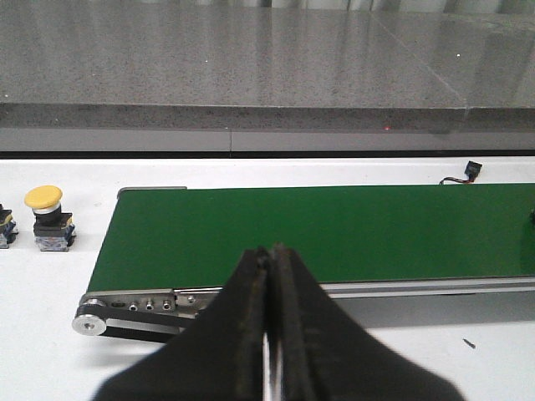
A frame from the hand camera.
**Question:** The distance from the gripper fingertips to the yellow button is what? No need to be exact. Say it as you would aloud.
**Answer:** four hundred twenty-six millimetres

